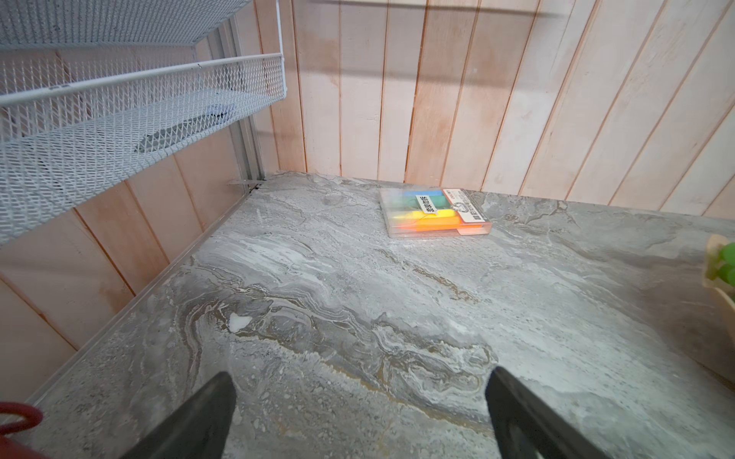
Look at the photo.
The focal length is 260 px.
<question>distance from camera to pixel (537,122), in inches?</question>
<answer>15.6 inches.</answer>
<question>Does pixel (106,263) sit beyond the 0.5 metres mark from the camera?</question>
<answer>No.</answer>
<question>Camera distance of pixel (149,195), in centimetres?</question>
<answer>31.9 centimetres.</answer>
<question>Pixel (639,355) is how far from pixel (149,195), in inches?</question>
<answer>20.8 inches.</answer>
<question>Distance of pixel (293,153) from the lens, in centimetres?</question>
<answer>48.4 centimetres.</answer>
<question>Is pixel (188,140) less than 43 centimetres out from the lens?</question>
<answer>Yes.</answer>
